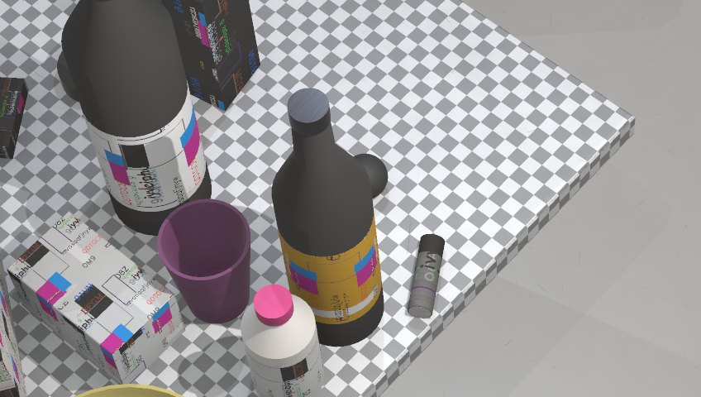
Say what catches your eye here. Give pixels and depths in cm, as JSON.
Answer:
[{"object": "cup", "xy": [208, 252], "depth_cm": 170.4}]

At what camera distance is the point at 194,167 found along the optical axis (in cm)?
170.0

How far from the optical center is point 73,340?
1678 mm

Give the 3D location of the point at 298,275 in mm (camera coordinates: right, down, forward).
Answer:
(-41, 61, 1596)

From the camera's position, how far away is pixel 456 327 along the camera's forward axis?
265.0cm

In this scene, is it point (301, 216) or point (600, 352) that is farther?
point (600, 352)

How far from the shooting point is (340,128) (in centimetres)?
179.4

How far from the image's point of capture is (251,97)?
1818 millimetres

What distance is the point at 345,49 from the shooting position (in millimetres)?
1839

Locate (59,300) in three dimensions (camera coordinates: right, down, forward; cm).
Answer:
(-23.7, 8.3, 164.8)

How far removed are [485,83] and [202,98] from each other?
25.4 cm

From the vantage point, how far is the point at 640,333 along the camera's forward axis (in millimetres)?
2627

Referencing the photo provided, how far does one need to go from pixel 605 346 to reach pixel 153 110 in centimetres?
116.3

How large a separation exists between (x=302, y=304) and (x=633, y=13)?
1418mm

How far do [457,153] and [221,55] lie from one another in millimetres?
222

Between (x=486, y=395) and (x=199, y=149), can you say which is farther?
(x=486, y=395)

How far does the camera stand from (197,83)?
179.9 centimetres

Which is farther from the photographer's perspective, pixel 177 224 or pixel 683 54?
pixel 683 54
